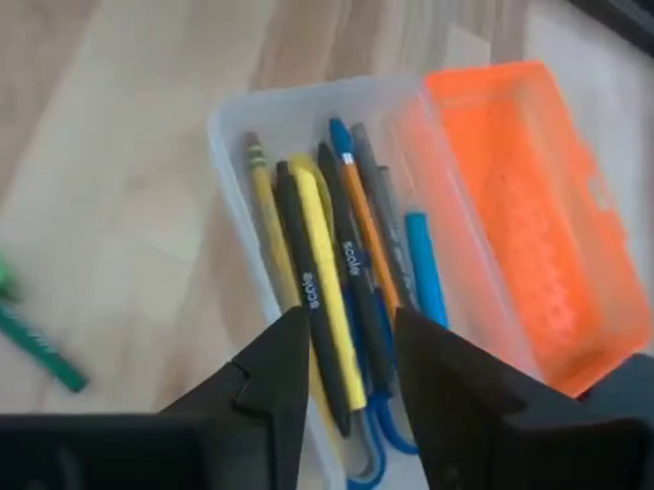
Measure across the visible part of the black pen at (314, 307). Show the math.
Real size ≈ 14.3 cm
Endpoints: (279, 164), (346, 436)
Size in pixels = √((346 - 279)² + (436 - 164)²) = 280 px
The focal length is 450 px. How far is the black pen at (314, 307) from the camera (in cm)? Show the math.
Distance = focal length × real size / size in pixels = 450 × 14.3 / 280 = 23.0 cm
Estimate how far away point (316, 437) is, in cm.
19.5
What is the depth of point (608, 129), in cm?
40.3
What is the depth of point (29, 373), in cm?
18.3
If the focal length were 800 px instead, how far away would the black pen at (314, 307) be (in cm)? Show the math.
Distance = focal length × real size / size in pixels = 800 × 14.3 / 280 = 40.9 cm
